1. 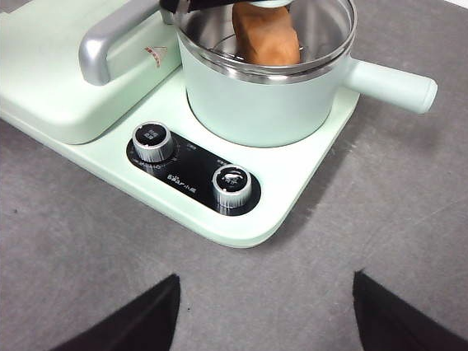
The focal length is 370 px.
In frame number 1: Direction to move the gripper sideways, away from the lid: right.
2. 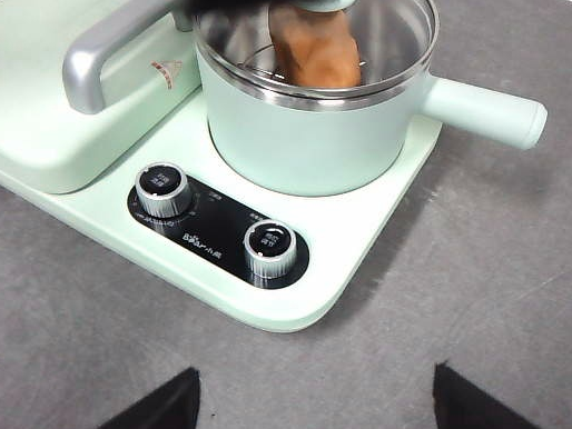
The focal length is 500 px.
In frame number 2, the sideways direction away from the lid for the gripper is left.
